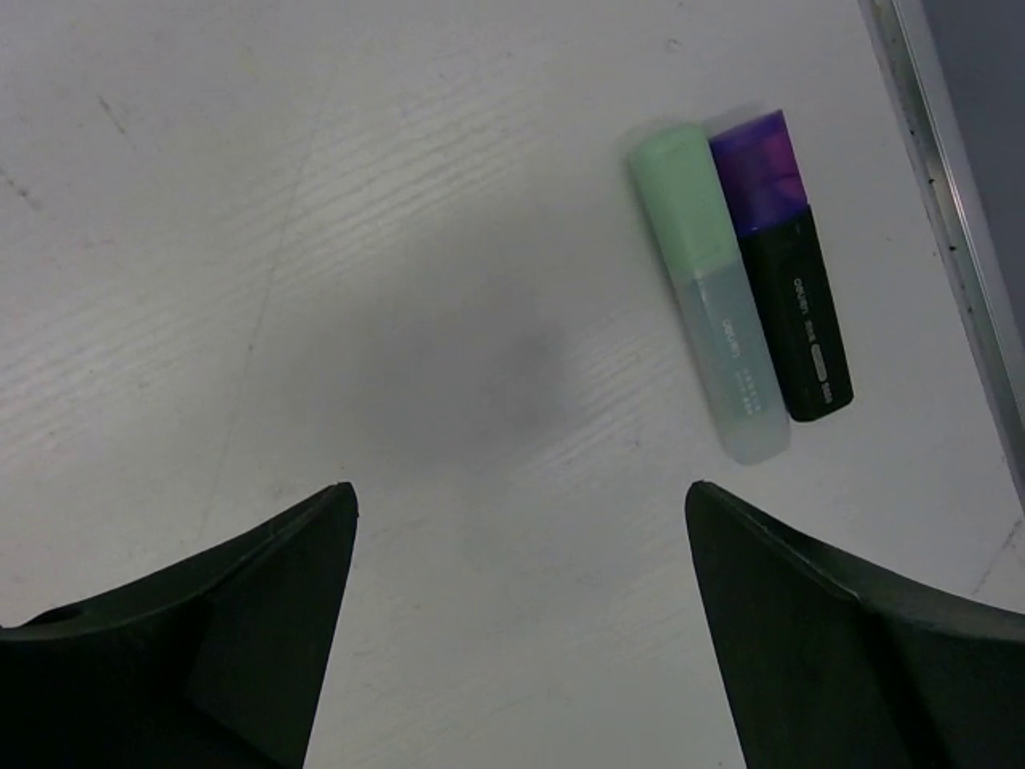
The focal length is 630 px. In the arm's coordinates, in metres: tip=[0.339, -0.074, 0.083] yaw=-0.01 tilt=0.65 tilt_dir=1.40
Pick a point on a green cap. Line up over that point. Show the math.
Green cap: at (681, 186)
Spot straight below the gripper: (497, 397)
Offset right in the image ≈ 0.056 m
Offset up in the image ≈ 0.069 m
Image right, in the arm's axes = (cos(yaw), sin(yaw)) = (cos(-0.01), sin(-0.01)) = (1.000, -0.010)
Image up, in the arm's axes = (-sin(yaw), cos(yaw)) = (0.010, 1.000)
Move = offset right × image right + offset up × image up = 0.056 × (1.000, -0.010) + 0.069 × (0.010, 1.000) = (0.057, 0.068) m
Target = tip + move = (0.339, -0.074) + (0.057, 0.068) = (0.396, -0.006) m
Distance to move = √(0.057² + 0.068²) = 0.089 m
Already lined up (within 0.02 m)? 0.089 ≥ 0.02, so no
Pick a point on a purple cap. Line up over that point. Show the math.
Purple cap: at (766, 167)
Spot straight below the gripper: (497, 397)
Offset right in the image ≈ 0.084 m
Offset up in the image ≈ 0.075 m
Image right, in the arm's axes = (cos(yaw), sin(yaw)) = (cos(-0.01), sin(-0.01)) = (1.000, -0.010)
Image up, in the arm's axes = (-sin(yaw), cos(yaw)) = (0.010, 1.000)
Move = offset right × image right + offset up × image up = 0.084 × (1.000, -0.010) + 0.075 × (0.010, 1.000) = (0.085, 0.074) m
Target = tip + move = (0.339, -0.074) + (0.085, 0.074) = (0.424, 0.000) m
Distance to move = √(0.085² + 0.074²) = 0.113 m
Already lined up (within 0.02 m)? 0.113 ≥ 0.02, so no
